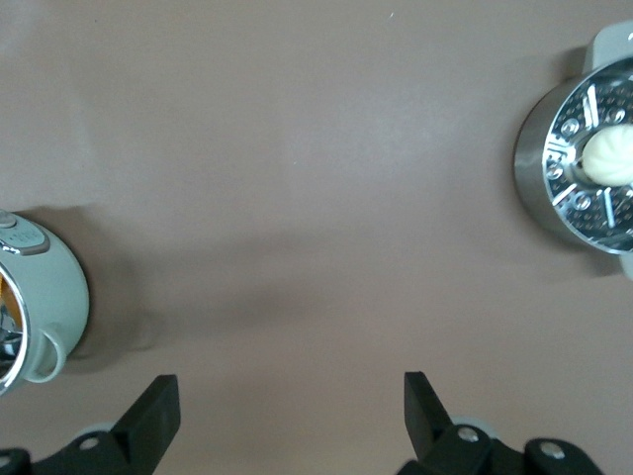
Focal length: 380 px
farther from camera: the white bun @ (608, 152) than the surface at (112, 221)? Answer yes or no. no
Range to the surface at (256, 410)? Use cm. 59.8 centimeters
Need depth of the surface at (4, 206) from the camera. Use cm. 56.9 centimeters
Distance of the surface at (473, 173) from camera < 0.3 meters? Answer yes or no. no
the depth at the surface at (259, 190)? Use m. 0.549 meters
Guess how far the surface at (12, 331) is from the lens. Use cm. 48.6 centimeters
